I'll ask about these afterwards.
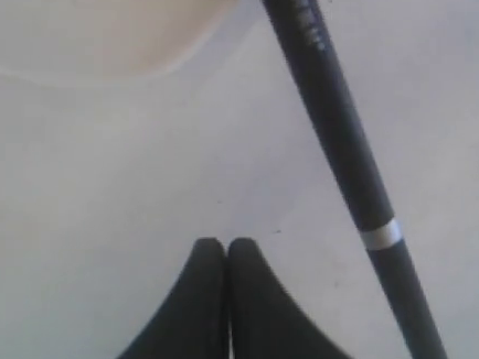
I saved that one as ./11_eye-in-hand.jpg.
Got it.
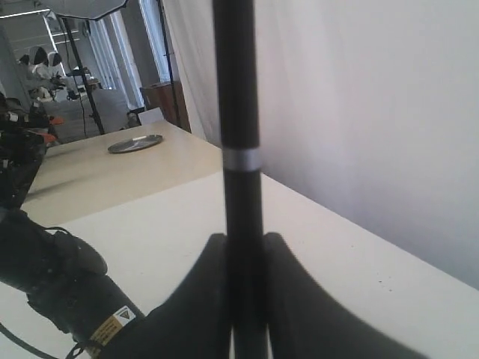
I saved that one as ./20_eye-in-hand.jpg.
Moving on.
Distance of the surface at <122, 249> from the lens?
77 cm
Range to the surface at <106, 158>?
170 cm
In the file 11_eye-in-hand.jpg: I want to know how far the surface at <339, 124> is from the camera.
16 cm
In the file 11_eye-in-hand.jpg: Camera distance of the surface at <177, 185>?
16 cm
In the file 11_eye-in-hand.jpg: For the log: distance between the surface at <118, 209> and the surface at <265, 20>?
7 cm
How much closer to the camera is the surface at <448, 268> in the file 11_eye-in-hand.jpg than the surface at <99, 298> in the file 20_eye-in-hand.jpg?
16 cm
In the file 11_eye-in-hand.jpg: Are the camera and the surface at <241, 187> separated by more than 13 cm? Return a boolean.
true
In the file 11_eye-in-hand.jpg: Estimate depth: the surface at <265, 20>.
15 cm
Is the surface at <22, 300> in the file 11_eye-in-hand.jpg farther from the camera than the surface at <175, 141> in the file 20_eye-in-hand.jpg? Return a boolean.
false
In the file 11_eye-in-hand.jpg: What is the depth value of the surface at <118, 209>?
16 cm
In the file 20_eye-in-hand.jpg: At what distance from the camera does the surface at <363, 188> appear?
75 cm
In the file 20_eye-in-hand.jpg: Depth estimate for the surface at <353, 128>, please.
72 cm
